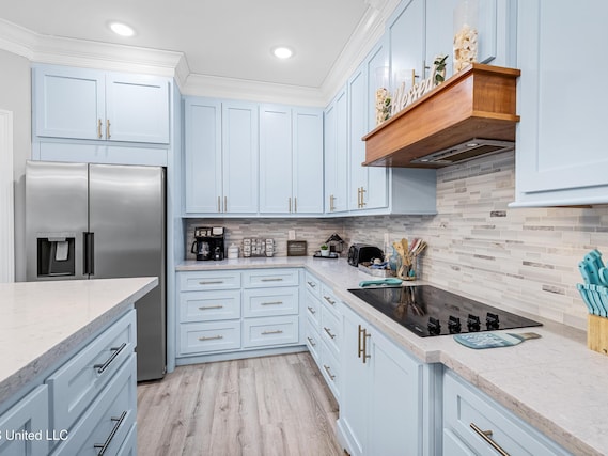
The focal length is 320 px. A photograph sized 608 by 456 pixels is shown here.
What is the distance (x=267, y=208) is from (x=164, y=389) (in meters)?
1.79

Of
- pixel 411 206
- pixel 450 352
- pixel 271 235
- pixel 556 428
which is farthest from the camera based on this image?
pixel 271 235

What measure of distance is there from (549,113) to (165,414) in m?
2.57

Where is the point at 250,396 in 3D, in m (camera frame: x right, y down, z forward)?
(-0.38, 1.23, 2.32)

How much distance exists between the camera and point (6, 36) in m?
2.37

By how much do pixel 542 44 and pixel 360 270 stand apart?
1.79 m

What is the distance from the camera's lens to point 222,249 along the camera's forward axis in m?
3.35

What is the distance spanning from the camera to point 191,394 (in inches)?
93.7

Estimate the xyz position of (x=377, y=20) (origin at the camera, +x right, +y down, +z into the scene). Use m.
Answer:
(0.48, -1.35, 2.05)

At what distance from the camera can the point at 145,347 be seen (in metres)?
2.58

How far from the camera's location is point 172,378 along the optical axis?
264cm

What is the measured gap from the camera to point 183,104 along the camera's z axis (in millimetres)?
3074

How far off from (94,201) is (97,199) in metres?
0.03

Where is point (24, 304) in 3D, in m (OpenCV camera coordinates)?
(-0.98, 0.27, 1.15)

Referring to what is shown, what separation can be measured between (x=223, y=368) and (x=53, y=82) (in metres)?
2.70

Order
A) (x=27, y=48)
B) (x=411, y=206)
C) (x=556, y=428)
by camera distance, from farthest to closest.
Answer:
(x=27, y=48) > (x=411, y=206) > (x=556, y=428)

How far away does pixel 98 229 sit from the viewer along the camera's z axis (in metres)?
2.47

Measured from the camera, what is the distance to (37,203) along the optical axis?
2.37 meters

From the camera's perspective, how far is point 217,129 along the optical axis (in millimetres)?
3134

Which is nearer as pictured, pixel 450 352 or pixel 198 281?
pixel 450 352

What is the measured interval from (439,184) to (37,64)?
3143mm

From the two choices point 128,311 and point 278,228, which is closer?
point 128,311

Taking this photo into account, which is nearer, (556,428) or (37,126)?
(556,428)
